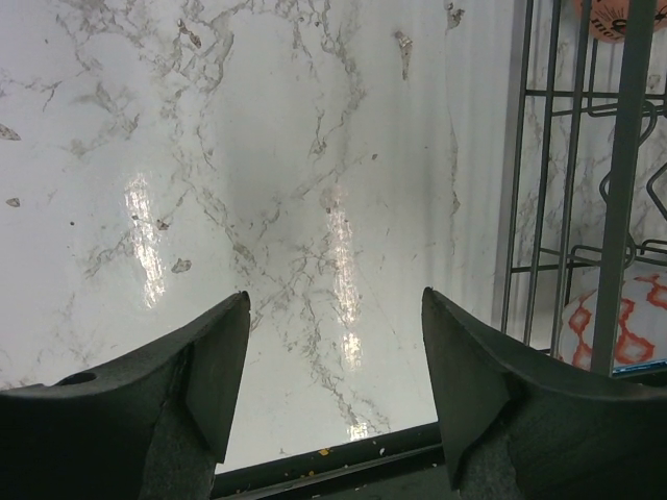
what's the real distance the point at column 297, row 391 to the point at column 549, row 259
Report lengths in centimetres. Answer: Roughly 19.9 cm in a straight line.
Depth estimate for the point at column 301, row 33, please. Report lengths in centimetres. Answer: Close to 22.1 cm.
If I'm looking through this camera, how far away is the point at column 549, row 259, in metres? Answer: Approximately 0.291 m.
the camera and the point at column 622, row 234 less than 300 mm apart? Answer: yes
